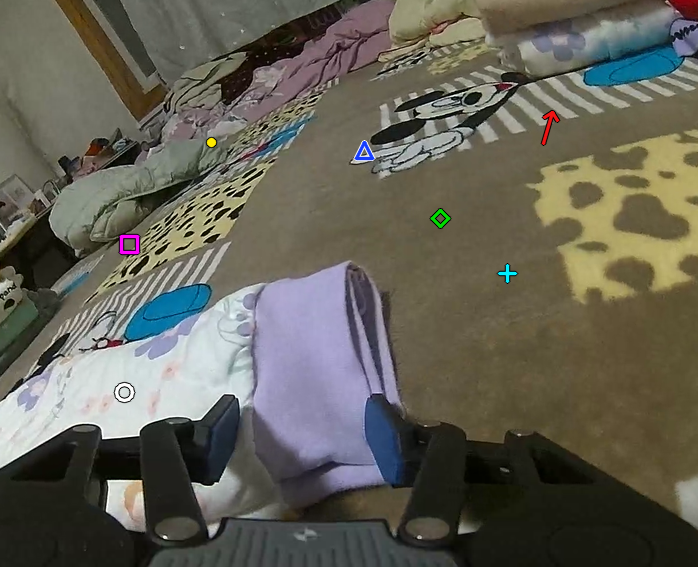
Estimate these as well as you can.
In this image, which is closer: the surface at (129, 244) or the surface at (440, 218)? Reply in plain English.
It looks like the surface at (440, 218) is nearer.
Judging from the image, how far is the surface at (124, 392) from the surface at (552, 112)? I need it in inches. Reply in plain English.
Around 14.8 inches, point to point.
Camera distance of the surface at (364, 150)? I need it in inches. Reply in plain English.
The camera is 17.6 inches from the surface at (364, 150).
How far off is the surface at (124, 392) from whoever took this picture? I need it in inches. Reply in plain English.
I'd say 8.1 inches.
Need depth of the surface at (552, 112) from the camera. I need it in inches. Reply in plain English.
The camera is 12.3 inches from the surface at (552, 112).
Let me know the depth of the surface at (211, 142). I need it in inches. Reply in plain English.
Around 39.2 inches.
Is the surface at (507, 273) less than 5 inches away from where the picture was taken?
No.
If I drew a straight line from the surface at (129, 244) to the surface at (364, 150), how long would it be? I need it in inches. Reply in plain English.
I'd say 22.3 inches.
